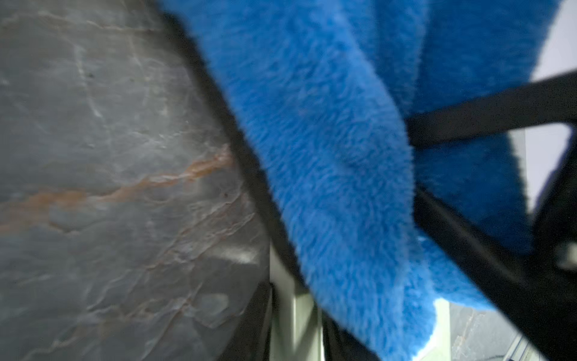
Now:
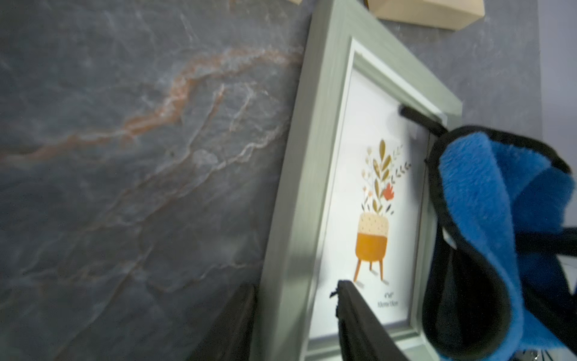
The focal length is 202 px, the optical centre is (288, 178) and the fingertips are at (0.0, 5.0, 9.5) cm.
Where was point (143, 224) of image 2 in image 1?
[195, 262]
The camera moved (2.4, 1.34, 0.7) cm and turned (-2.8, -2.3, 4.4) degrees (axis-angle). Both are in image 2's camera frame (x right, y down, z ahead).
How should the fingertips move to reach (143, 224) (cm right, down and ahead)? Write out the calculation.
In image 1: (195, 262)
Lens distortion: small
Without the rotation = (195, 262) rotated by (2.8, 2.3, -4.4) degrees = (212, 256)
Parallax in x = 212 - 143 = 69 px
Pixels from centre = 212 - 288 = -76 px
Depth = (focal length * move right - pixels from centre * move ahead) / parallax = (202 * 2.4 - (-76) * 0.7) / 69 = (484.8 - (-53.2)) / 69 = 538 / 69 = 7.8 cm
Right of the camera = (x - centre x) * depth / focal length = (143 - 288) * 7.8 / 202 = -5.6 cm
Down from the camera = (y - centre y) * depth / focal length = (224 - 178) * 7.8 / 202 = 1.8 cm
From the fingertips = (right, down, depth) - fingertips = (-5.6, 1.8, 7.8) - (0.0, 5.0, 9.5) = (-5.6, -3.2, -1.7) cm
Is that point where the fingertips would close? no
